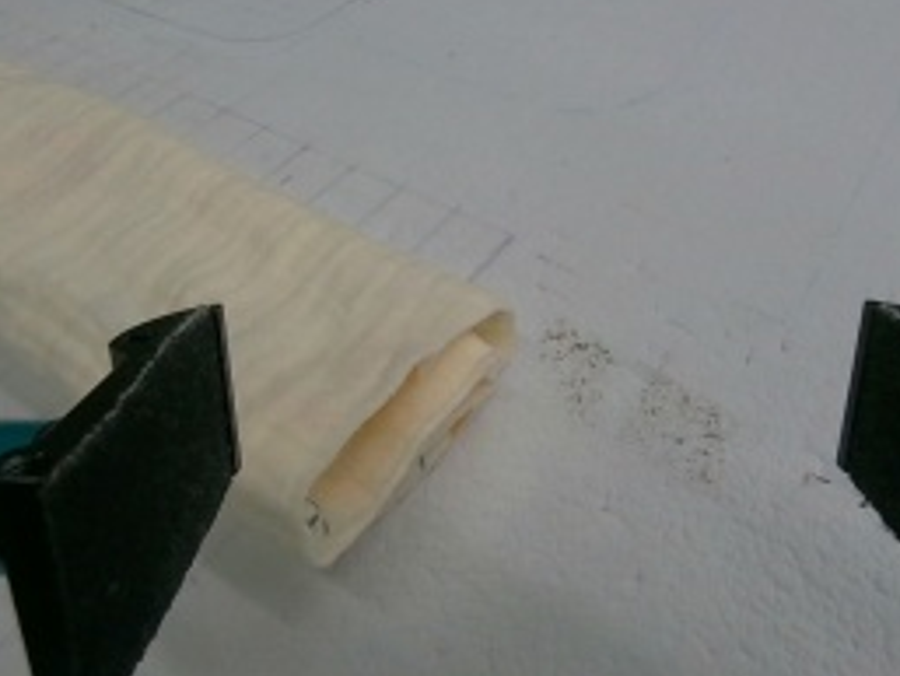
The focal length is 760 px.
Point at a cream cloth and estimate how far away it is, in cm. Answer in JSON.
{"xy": [64, 218], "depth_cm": 19.7}
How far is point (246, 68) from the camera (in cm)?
28.0
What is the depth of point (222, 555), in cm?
15.3
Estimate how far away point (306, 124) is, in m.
0.25
